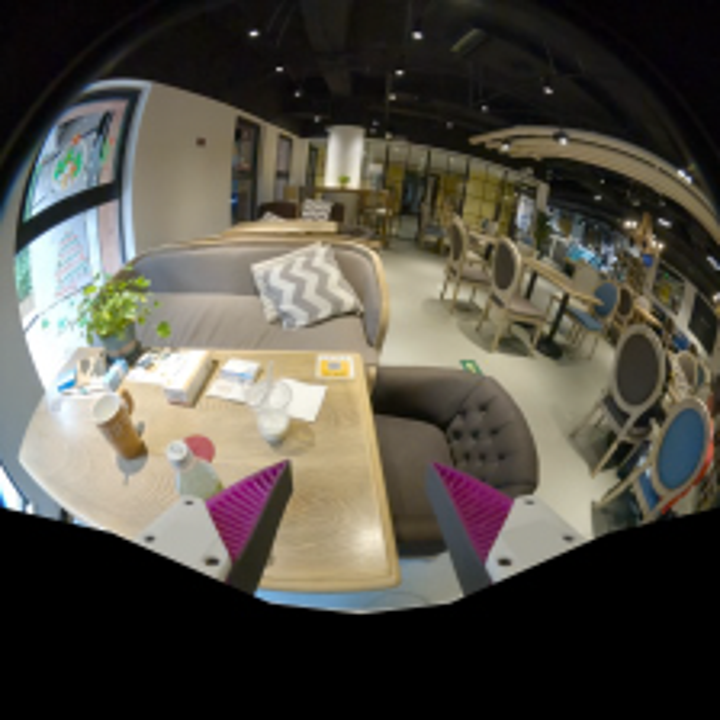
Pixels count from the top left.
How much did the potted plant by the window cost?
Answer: I can't tell the plant's price from a photo.
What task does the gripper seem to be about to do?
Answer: Probably picking up or tidying tabletop items
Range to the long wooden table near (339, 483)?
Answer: about 481 millimetres
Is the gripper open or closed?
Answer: Open
